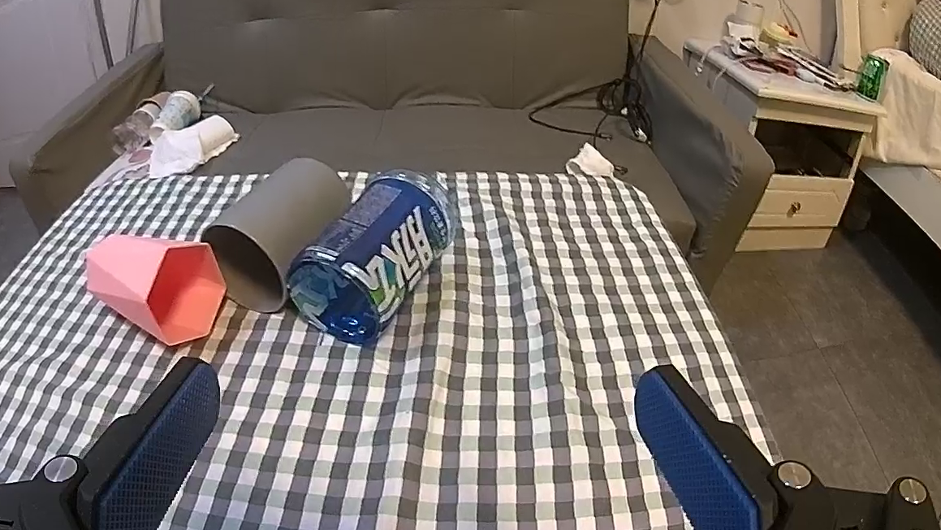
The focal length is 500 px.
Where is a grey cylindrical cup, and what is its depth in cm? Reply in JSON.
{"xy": [275, 242], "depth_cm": 28.9}
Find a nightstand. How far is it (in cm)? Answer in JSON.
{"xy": [803, 154], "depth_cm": 115.4}
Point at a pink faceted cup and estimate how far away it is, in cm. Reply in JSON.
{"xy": [154, 286], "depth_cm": 25.7}
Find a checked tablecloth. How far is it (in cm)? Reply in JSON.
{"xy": [429, 445], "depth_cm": 23.6}
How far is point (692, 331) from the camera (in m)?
0.29
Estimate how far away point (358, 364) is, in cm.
28.1
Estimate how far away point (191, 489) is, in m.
0.21
